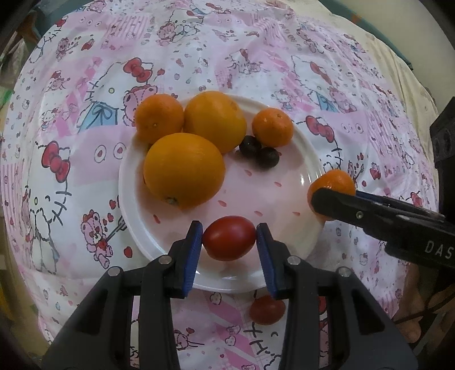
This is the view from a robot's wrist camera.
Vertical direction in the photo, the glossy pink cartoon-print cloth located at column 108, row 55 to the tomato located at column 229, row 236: down.
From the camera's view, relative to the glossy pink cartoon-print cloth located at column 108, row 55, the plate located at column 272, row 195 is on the right.
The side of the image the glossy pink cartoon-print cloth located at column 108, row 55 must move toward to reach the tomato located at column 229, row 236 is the right.
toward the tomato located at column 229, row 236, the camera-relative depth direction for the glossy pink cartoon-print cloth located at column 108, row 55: closer
